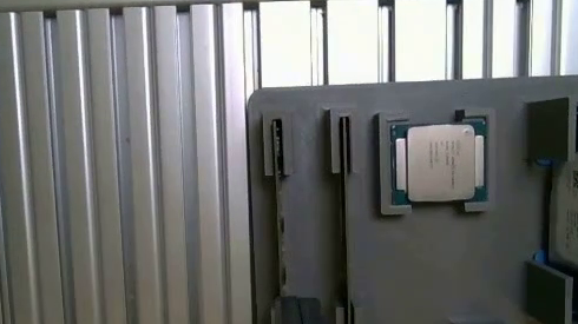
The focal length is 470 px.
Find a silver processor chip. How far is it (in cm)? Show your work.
Position in the image: (442, 149)
Edge pixels: (441, 125), (441, 200)
Span in pixels = 200 - 125 = 75 px
True span ≈ 4.2 cm
Depth = focal length * true span / span in pixels = 470 * 4.2 / 75 = 26.3 cm
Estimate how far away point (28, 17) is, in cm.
27.7
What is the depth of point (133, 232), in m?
0.287
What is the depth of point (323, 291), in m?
0.280
